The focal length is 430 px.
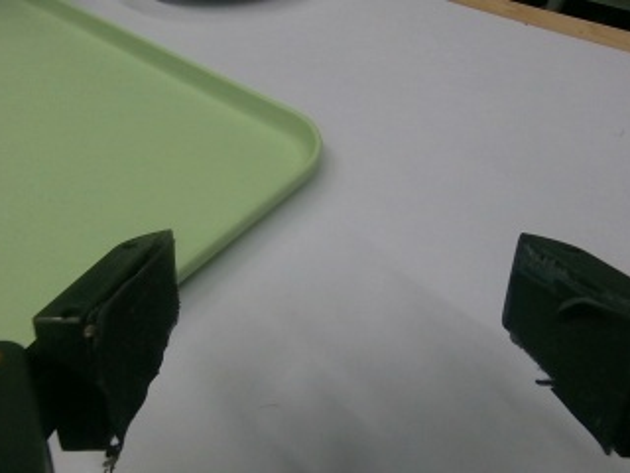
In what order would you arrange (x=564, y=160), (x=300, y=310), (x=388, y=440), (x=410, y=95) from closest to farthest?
(x=388, y=440) → (x=300, y=310) → (x=564, y=160) → (x=410, y=95)

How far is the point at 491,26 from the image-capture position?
0.34 meters

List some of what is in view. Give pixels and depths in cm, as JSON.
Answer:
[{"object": "green tray", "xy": [2, 148], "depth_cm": 21.8}]

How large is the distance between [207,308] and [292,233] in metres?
0.05

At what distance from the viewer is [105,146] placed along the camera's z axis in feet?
0.73

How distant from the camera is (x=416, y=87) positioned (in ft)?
0.90

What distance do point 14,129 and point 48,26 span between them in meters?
0.13

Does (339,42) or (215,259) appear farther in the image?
(339,42)

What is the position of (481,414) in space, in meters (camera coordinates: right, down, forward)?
(0.054, 0.058, 0.142)

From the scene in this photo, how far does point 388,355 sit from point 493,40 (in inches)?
10.70

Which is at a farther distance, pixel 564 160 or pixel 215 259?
pixel 564 160

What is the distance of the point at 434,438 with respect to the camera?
13.6cm

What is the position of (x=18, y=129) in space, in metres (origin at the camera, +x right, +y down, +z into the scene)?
(-0.164, -0.059, 0.229)

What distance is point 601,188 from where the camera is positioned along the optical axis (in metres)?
0.22

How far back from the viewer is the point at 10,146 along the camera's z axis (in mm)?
219

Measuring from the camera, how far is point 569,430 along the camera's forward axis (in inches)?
5.50

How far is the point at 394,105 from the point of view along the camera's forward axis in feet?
0.85
